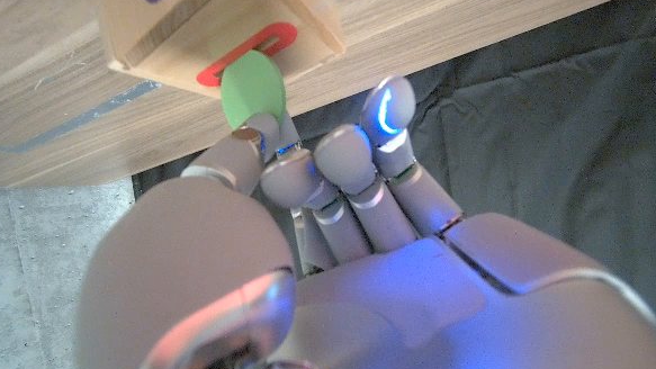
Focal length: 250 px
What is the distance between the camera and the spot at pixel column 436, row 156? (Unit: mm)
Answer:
485
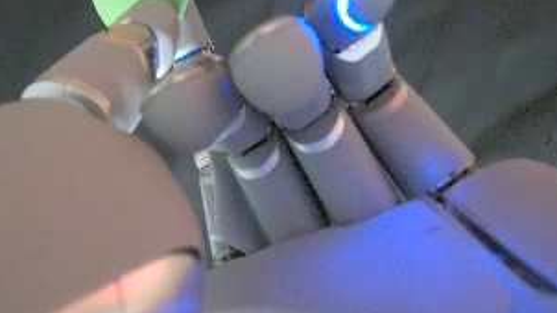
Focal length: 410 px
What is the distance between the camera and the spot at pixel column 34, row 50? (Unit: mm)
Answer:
558
